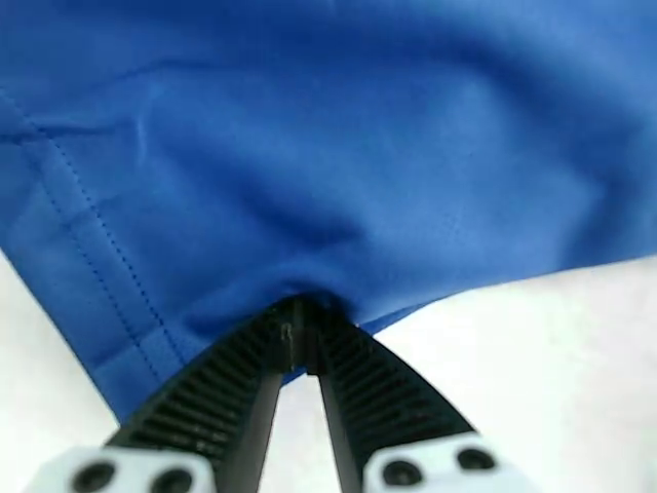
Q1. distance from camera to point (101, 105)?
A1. 12.0 cm

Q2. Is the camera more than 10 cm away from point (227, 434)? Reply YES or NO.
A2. NO

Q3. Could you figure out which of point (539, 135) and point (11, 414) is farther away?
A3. point (11, 414)

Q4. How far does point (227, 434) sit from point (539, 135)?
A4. 10.4 cm

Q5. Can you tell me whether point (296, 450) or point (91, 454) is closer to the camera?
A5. point (91, 454)

